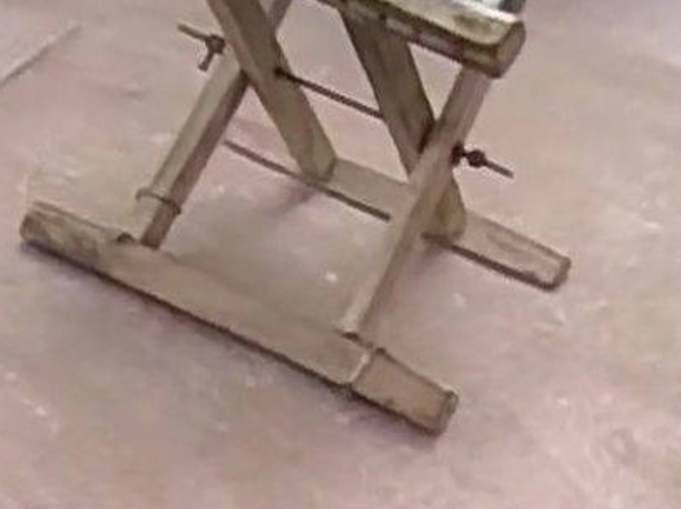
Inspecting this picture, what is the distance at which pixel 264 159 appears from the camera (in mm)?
1259

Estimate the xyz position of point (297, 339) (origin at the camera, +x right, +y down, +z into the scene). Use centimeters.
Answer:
(-2.9, 5.8, 90.2)

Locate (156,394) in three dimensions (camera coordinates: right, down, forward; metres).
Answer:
(-0.121, 0.092, 0.866)

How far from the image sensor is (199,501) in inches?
29.76

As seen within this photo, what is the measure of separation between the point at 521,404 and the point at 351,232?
28.2 centimetres

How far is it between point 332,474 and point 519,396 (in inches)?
6.93

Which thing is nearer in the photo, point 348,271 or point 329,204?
point 348,271

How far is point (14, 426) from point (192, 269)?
0.686ft

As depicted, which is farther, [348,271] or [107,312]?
[348,271]

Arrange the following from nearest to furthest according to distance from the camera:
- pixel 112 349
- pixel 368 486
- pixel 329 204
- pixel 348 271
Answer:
pixel 368 486
pixel 112 349
pixel 348 271
pixel 329 204

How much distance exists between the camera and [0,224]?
3.345 feet

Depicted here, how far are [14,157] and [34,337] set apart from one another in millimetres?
314

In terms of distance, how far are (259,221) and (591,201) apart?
318 mm

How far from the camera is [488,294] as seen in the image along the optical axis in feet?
3.40

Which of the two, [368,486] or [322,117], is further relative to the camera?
[322,117]

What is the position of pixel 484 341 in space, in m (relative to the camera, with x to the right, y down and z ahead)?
(0.107, 0.064, 0.978)

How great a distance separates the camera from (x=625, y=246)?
44.38 inches

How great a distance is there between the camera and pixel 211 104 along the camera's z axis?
101.6cm

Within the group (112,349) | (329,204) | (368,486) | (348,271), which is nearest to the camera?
(368,486)

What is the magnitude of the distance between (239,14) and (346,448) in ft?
1.15

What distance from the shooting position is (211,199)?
3.872 feet

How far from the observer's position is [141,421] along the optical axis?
2.751 ft

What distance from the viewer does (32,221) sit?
1.00 meters
